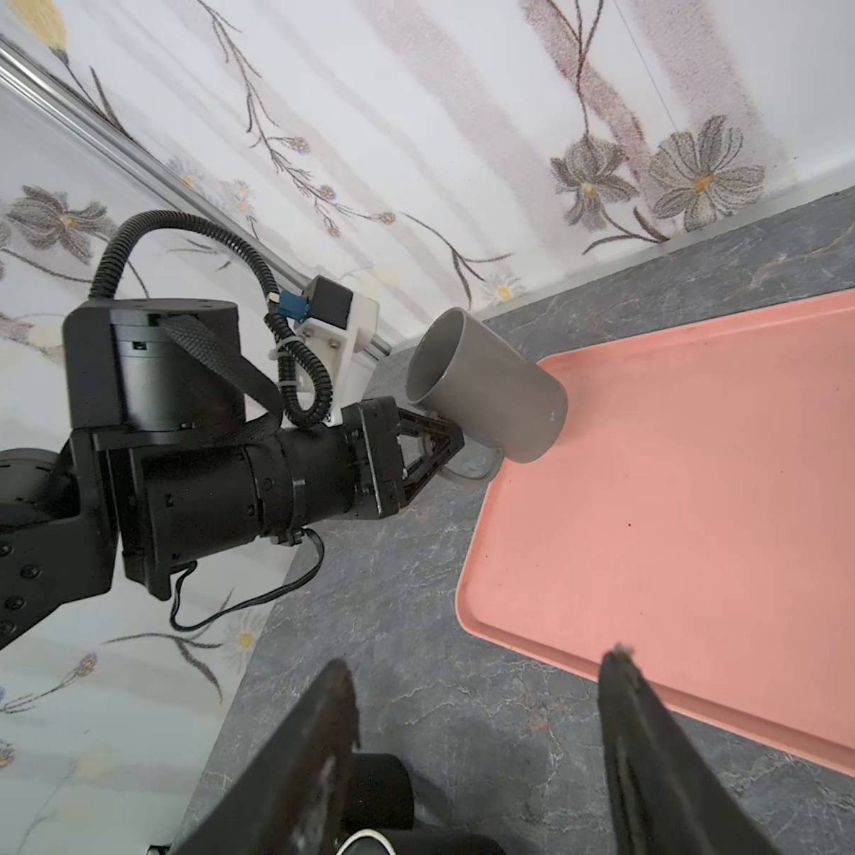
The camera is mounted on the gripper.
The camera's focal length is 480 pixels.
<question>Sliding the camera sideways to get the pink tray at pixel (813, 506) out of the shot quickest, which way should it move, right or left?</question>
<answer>left</answer>
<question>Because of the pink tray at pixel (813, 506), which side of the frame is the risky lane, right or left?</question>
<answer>right</answer>
